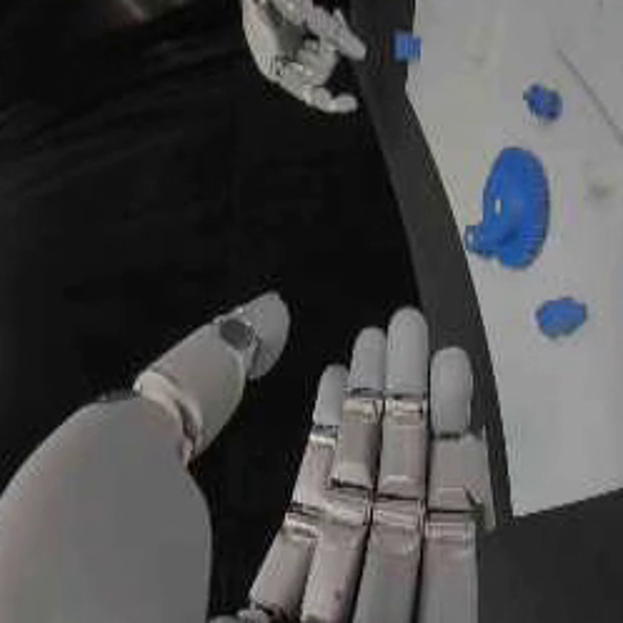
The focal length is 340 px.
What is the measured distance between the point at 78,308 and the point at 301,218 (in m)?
0.65

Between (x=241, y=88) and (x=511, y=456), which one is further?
(x=241, y=88)

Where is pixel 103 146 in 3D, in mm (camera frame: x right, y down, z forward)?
(-758, -567, 1149)

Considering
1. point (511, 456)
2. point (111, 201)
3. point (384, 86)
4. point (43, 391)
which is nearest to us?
point (511, 456)

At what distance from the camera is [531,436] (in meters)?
0.19

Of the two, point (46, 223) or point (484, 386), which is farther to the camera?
point (46, 223)

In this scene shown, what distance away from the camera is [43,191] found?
1090 mm

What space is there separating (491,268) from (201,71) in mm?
1432

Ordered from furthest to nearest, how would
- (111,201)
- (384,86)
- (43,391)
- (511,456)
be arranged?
(111,201), (43,391), (384,86), (511,456)

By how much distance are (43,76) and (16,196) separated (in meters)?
0.51

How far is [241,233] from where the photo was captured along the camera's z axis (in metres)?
0.89

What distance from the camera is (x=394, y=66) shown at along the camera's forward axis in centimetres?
42.2

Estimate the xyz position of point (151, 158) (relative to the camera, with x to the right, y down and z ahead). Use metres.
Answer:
(-0.514, -0.445, 1.070)

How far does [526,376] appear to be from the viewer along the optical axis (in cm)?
20.0

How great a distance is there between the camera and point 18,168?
3.985 ft

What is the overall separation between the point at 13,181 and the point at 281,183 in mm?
1278

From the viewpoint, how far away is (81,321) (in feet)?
2.63

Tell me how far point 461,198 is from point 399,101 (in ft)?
0.65

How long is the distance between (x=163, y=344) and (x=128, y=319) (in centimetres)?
13.1

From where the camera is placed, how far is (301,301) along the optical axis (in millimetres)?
793

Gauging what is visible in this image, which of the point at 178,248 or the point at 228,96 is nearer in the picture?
the point at 178,248

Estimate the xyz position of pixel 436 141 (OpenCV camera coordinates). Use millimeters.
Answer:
(122, -134, 321)

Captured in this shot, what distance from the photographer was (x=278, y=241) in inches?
34.47
